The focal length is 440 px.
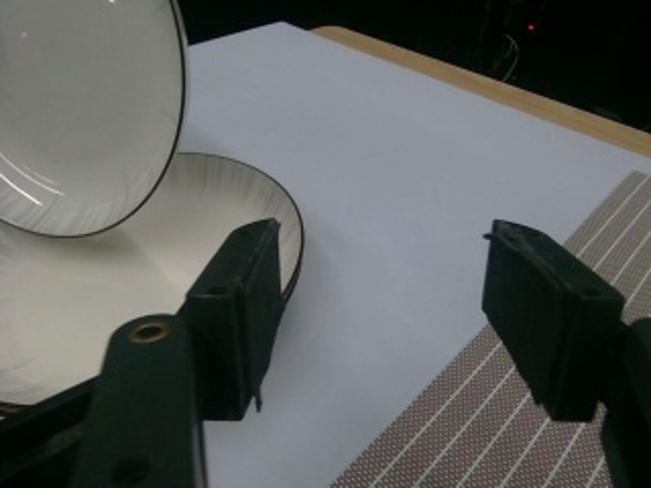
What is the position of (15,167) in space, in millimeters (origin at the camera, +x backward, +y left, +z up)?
(-256, 174, 43)

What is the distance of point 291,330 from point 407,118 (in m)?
0.263

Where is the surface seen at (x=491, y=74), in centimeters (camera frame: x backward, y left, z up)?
(-178.6, -68.6, 70.3)

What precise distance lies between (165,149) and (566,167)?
0.310 m

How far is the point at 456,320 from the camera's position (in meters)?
0.243

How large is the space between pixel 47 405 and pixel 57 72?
0.227 meters

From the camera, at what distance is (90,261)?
26.5 cm

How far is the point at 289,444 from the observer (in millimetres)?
194

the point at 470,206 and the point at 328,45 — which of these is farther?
the point at 328,45

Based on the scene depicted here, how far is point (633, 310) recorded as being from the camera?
24.3 cm

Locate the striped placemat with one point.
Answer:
(631, 306)

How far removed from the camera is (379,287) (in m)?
0.261

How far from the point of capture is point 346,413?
20.4 centimetres

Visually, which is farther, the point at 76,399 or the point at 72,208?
the point at 72,208

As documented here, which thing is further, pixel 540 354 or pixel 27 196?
pixel 27 196

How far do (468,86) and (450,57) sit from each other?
1.229 metres

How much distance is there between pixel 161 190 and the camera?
0.977ft

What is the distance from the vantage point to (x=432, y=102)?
0.447 metres
